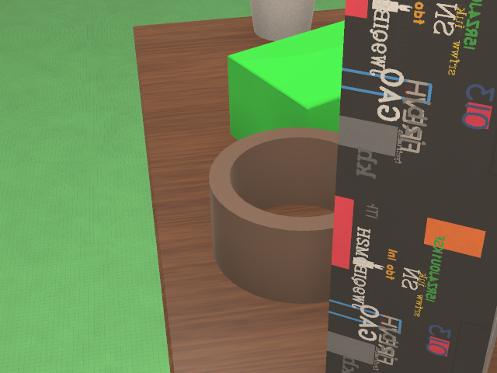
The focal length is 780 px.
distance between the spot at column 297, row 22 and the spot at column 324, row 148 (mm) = 242
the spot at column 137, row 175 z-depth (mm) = 1634
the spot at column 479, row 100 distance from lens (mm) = 217
